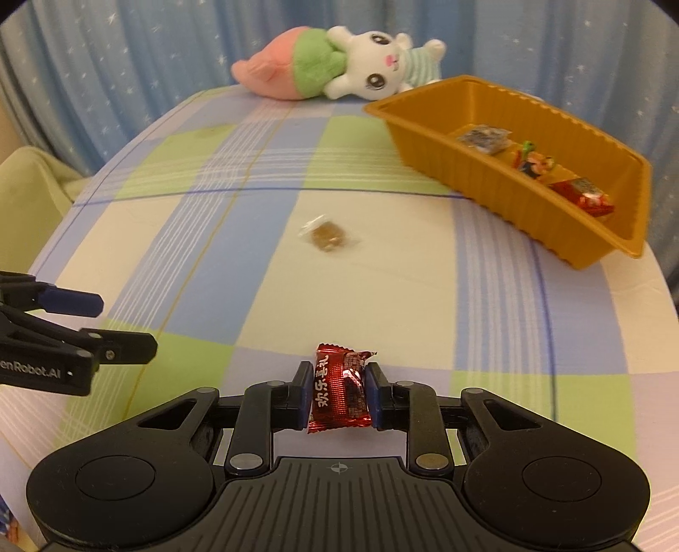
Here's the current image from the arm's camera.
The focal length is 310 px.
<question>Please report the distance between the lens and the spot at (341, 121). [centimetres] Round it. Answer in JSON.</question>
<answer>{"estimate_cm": 40}</answer>
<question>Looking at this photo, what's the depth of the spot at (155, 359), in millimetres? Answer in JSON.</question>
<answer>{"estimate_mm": 213}</answer>
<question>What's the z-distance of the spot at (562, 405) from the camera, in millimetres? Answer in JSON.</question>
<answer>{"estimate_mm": 161}</answer>
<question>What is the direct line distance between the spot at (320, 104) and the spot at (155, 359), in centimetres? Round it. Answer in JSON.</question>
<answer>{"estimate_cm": 44}</answer>
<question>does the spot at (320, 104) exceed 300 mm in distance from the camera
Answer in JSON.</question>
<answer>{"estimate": true}</answer>
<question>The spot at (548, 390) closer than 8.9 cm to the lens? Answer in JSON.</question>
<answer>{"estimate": false}</answer>
